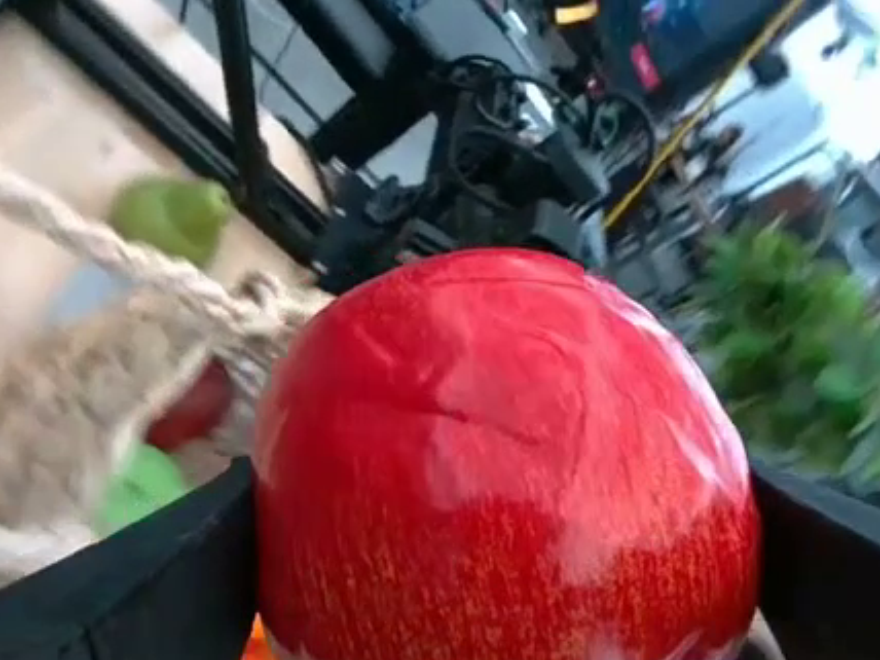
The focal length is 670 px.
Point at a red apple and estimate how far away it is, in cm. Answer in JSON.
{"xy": [508, 517], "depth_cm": 7.9}
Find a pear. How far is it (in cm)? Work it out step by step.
Pixel: (171, 212)
Edges: (121, 191), (221, 230)
Apparent size = √((221 - 121)² + (230 - 191)²) = 107 px
Real size ≈ 7.5 cm
Distance from the camera = focal length × real size / apparent size = 670 × 7.5 / 107 = 47.0 cm
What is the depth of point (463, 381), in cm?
8.5
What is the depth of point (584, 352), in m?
0.087
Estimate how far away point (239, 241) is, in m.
0.604
